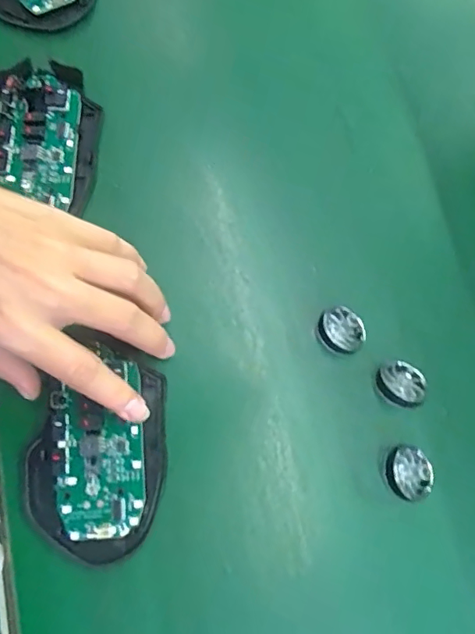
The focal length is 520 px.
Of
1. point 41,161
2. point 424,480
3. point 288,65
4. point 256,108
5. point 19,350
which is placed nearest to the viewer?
point 19,350

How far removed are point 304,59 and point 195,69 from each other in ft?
1.295

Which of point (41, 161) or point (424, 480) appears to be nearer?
point (424, 480)

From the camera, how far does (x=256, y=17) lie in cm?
127.8

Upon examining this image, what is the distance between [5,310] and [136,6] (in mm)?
1558

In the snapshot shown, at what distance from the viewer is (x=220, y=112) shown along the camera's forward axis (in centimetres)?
155.6

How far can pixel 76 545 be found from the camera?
268 millimetres

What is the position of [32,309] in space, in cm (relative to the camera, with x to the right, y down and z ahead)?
(-9.0, -0.3, 22.5)

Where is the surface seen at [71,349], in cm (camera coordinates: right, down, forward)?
(-7.7, 1.5, 23.8)

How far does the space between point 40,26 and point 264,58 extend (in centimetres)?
113.7

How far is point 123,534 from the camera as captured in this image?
26.6 cm

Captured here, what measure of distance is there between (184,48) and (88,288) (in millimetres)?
1486

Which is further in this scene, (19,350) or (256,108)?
(256,108)

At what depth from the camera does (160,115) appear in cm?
161.3

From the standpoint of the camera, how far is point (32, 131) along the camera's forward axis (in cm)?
30.7

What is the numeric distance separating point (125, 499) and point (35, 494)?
51 millimetres

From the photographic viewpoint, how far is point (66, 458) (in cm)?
27.2

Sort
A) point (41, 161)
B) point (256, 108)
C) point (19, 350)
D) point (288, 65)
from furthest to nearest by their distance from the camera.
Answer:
point (256, 108)
point (288, 65)
point (41, 161)
point (19, 350)

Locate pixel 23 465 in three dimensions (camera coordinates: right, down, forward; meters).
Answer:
(-0.117, 0.081, 0.283)

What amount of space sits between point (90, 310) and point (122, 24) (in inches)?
61.98

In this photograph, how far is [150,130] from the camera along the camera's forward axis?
163.4 cm

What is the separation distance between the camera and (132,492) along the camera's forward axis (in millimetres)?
270

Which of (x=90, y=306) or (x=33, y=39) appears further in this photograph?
(x=33, y=39)
